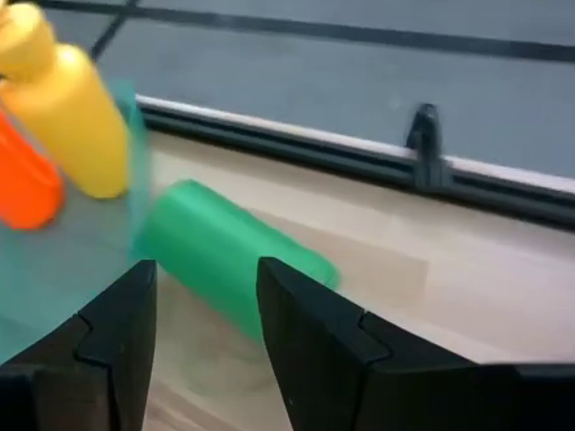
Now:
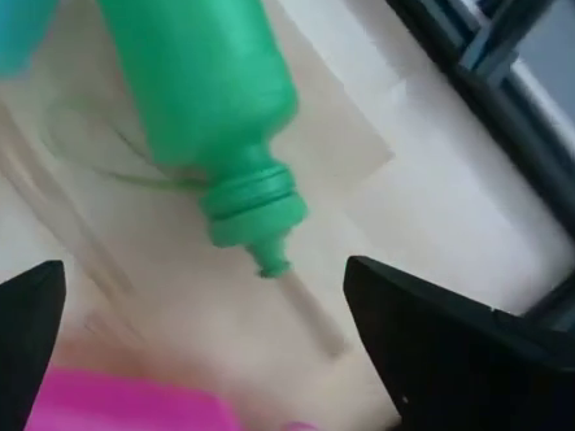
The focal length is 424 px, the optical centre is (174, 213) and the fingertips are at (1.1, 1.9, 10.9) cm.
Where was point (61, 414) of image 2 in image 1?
out of view
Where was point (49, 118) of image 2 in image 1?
[185, 369]
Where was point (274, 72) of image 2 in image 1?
[291, 249]
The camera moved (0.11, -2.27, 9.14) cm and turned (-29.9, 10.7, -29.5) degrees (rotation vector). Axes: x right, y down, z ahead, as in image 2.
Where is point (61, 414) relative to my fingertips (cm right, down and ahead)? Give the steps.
Same point in image 1: out of view, so can't triangulate
Depth by eye: about 17.4 cm
Right of the camera = (x - centre x) * depth / focal length = (61 - 174) * 17.4 / 424 = -4.6 cm
Down from the camera = (y - centre y) * depth / focal length = (414 - 213) * 17.4 / 424 = 8.2 cm
From the fingertips = (right, down, depth) - fingertips = (-4.6, 8.2, 17.4) - (1.1, 1.9, 10.9) = (-5.7, 6.3, 6.5) cm
Would closing now pinch that exact spot? no
